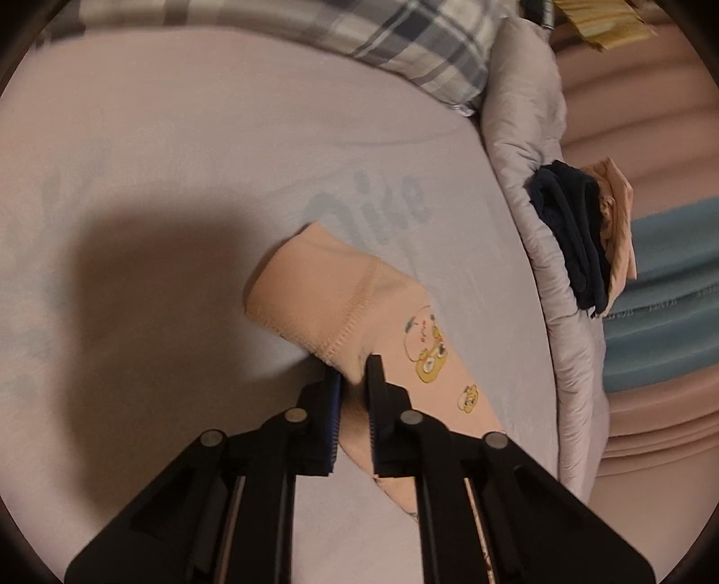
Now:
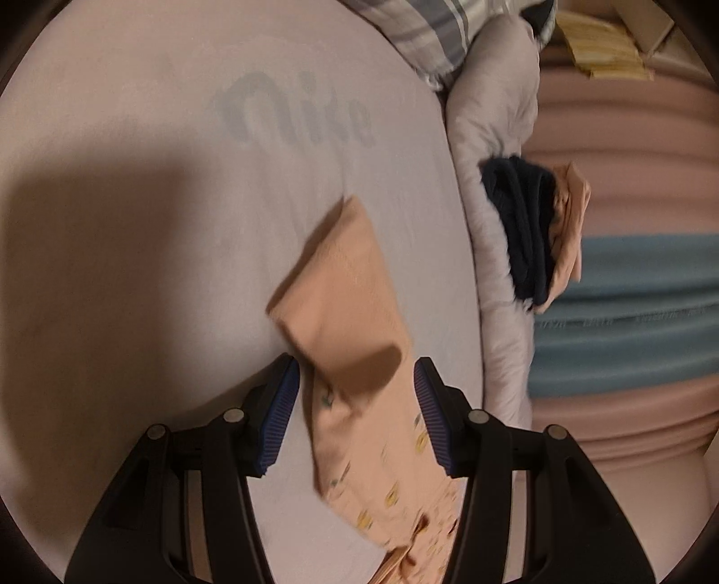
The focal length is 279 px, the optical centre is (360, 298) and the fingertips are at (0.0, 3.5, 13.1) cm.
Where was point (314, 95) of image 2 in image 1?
[370, 194]
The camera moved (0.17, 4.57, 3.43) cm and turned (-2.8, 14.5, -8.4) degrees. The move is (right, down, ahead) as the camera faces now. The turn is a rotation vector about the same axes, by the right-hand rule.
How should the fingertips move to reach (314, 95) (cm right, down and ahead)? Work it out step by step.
Match in image 1: (370, 194)
Lens distortion: too large to triangulate
Estimated depth ≈ 14.1 cm
Right of the camera ≈ -2.9 cm
Down from the camera ≈ -12.8 cm
Offset = (right, down, depth) - fingertips = (-2.9, -12.8, 14.1) - (0.0, 3.5, 13.1) = (-2.9, -16.3, 1.0) cm
Would the fingertips close on that exact spot? no
